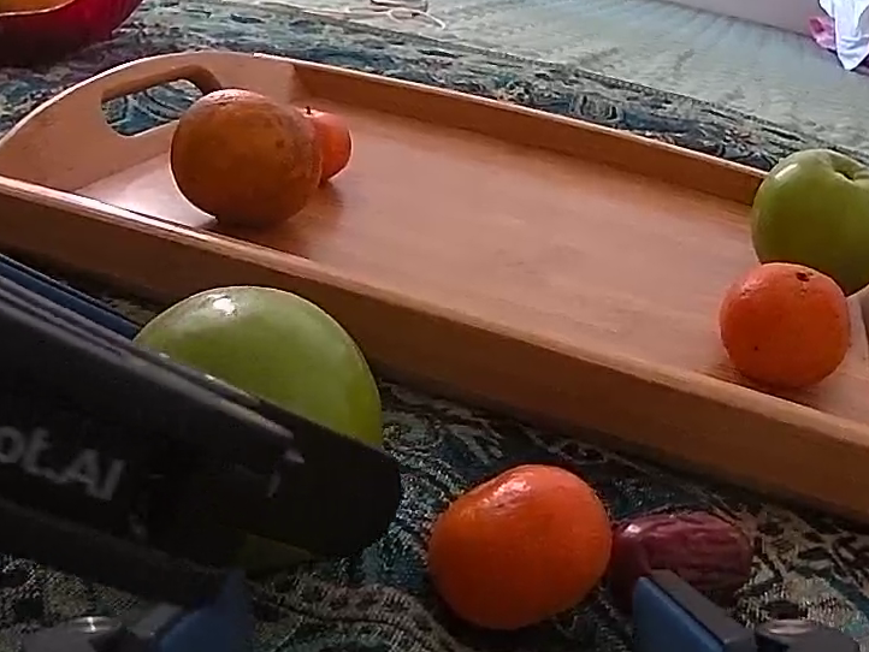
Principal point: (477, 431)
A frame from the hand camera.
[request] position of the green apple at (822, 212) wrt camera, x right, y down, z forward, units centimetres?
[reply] (13.7, -5.6, 30.7)
